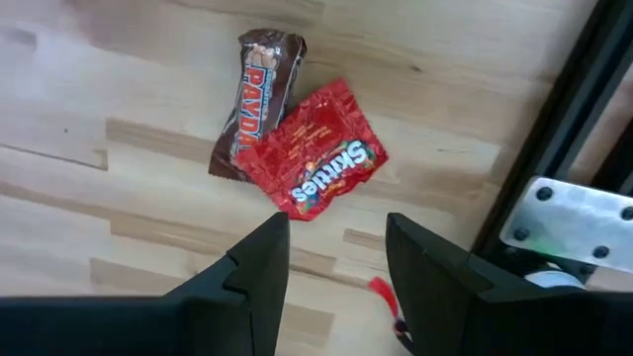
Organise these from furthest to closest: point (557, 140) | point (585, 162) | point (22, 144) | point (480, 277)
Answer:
point (22, 144) → point (585, 162) → point (557, 140) → point (480, 277)

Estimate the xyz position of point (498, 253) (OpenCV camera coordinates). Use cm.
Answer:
(12.6, 5.3, 21.9)

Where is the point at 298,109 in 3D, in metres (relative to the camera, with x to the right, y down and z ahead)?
(-0.011, -0.042, 0.202)

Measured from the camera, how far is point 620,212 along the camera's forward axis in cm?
19.5

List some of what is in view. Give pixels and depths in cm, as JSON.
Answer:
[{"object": "red crinkly packet", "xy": [321, 169], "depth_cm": 21.5}, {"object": "dark brown bar", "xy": [259, 99], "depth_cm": 18.4}]

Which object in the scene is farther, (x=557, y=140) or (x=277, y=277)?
(x=557, y=140)

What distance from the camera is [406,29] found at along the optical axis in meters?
0.187

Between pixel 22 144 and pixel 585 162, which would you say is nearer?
pixel 585 162

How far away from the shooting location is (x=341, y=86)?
19.8cm

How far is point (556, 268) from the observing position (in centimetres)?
20.3

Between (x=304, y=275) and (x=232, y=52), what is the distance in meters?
0.175

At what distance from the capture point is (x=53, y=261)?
0.915 ft

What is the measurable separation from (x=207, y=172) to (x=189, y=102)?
5.1 cm

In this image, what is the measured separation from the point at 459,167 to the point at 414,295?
15.4cm

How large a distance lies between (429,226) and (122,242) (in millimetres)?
246

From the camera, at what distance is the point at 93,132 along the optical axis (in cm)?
22.8

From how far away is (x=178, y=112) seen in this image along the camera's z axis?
0.714ft

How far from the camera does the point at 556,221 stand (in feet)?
0.657
